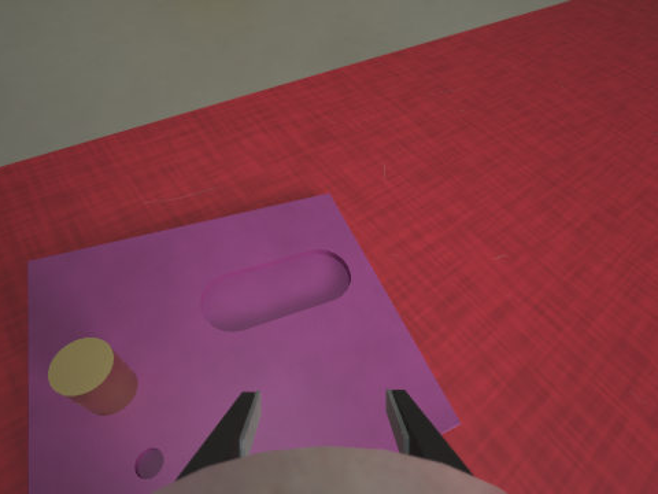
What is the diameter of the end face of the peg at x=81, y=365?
Roughly 2 cm
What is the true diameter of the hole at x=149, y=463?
Roughly 1 cm
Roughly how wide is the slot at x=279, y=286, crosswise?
Roughly 4 cm
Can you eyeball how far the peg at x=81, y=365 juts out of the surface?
Roughly 4 cm
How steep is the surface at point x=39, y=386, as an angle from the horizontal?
Roughly 0°
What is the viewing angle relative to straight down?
Roughly 37°
